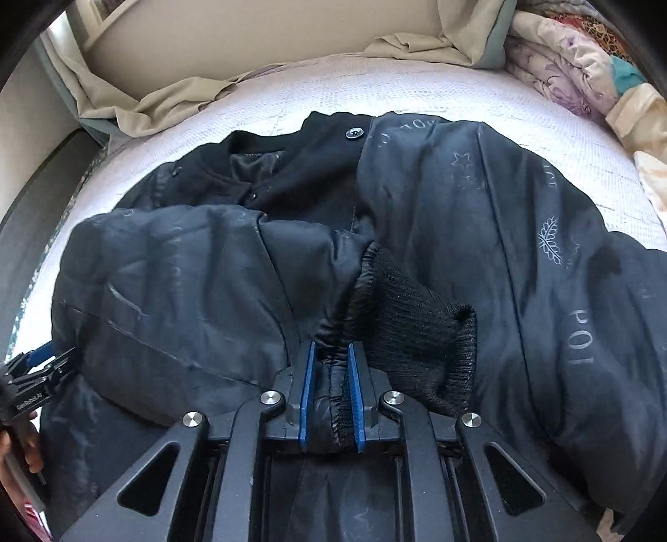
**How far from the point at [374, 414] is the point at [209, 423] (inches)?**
Roughly 2.0 inches

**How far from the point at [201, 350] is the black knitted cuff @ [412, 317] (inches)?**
Roughly 4.0 inches

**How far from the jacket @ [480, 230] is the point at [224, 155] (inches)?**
Roughly 9.5 inches

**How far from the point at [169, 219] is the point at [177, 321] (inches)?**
Roughly 3.0 inches

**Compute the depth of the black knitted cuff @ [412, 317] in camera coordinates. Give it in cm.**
Roughly 10.6 centimetres

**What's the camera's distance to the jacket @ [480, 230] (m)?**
Roughly 0.107 metres

